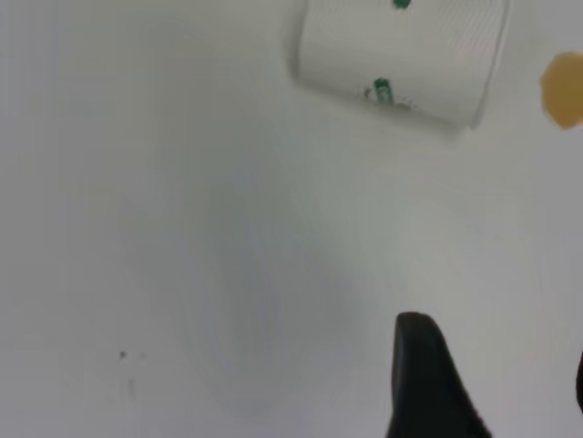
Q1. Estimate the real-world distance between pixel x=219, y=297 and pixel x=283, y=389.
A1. ~8.0 centimeters

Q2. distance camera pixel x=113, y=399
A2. ~40.5 centimeters

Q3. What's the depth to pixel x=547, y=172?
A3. ~40.3 centimeters

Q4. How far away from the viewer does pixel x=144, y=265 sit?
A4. ~41.2 centimeters

